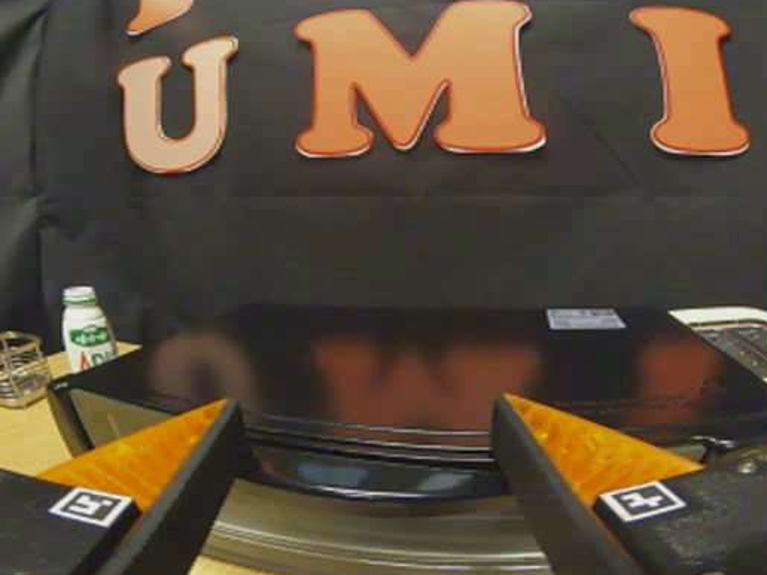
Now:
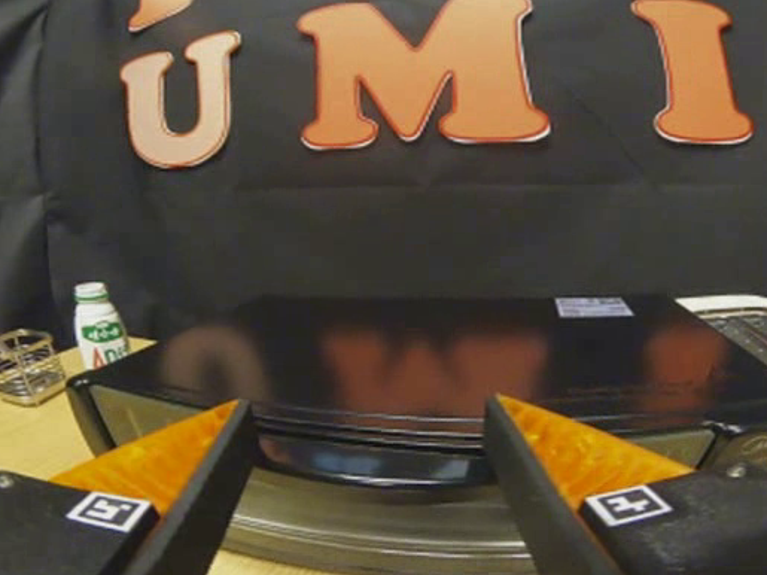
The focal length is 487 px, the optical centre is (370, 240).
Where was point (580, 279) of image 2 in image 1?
[572, 290]
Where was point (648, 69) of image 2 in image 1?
[646, 79]
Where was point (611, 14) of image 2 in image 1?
[609, 23]
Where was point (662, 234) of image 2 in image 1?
[656, 246]
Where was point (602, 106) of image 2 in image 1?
[599, 116]
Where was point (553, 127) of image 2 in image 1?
[548, 137]
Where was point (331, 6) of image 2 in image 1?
[330, 13]
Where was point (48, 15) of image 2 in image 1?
[48, 17]
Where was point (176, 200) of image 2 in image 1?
[170, 205]
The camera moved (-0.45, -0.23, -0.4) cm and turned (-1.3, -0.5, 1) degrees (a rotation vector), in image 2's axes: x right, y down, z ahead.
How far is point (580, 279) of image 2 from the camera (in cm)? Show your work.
Same point in image 1: (572, 290)
Lens distortion: too large to triangulate
Depth ≈ 70.3 cm
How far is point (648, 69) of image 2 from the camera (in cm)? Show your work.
Same point in image 1: (646, 79)
Lens distortion: too large to triangulate
Depth ≈ 61.2 cm
